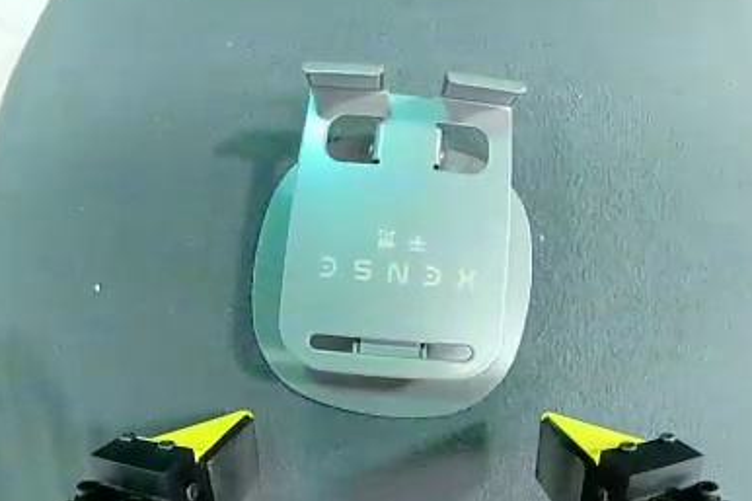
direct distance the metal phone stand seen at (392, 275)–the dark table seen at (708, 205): 130 mm
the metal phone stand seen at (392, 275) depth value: 104 mm
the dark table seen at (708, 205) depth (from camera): 129 mm
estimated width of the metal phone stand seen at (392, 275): 83 mm
